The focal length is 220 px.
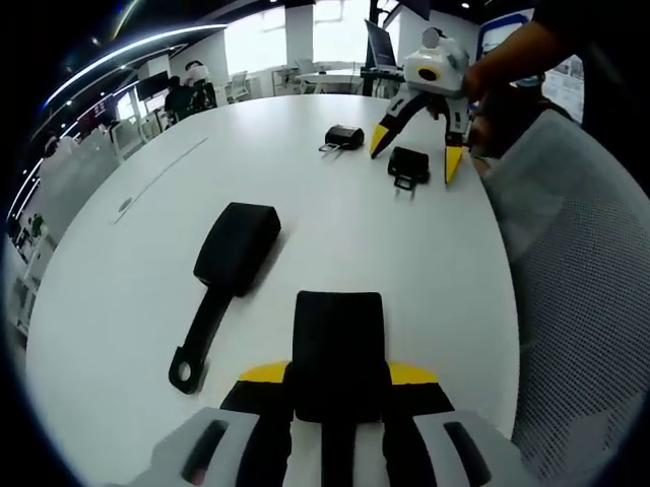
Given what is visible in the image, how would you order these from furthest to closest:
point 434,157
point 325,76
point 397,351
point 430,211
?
point 325,76 > point 434,157 > point 430,211 > point 397,351

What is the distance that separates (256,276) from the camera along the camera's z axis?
0.535 feet

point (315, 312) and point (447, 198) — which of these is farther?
point (447, 198)

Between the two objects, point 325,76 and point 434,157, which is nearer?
point 434,157

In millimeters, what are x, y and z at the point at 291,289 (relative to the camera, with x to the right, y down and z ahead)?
(-31, 24, 157)

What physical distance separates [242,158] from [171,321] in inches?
9.83

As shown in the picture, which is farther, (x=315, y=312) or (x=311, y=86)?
(x=311, y=86)

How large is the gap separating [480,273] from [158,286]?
0.303 metres

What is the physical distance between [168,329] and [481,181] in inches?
16.84

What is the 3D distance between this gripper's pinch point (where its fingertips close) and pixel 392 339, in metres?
0.042

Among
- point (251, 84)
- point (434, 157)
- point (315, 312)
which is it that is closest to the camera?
point (315, 312)

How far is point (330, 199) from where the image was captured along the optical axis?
21.6cm

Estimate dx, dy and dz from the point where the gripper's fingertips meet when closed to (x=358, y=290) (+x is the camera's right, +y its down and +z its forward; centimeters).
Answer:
(1.4, -3.4, 4.1)

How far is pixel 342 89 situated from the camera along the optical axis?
1.843 m

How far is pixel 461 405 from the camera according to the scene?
104 millimetres

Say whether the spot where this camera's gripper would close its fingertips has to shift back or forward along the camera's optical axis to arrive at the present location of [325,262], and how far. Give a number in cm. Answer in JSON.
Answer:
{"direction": "forward", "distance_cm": 5.6}

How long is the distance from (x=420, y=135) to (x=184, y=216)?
41.3cm

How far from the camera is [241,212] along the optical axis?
16.2 cm

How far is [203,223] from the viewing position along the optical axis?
19.9cm

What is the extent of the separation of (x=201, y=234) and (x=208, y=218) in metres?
0.023

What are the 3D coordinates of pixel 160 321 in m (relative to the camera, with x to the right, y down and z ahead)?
(-0.149, 0.054, 0.135)

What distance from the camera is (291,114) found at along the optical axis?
0.420 meters

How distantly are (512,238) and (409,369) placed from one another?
21.3 cm

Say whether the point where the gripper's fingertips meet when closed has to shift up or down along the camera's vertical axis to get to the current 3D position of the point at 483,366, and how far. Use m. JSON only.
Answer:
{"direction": "down", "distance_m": 0.024}

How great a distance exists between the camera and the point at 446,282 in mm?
161

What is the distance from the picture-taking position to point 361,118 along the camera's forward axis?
0.389 meters

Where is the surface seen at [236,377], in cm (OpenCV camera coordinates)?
(-6.5, 8.0, 11.7)
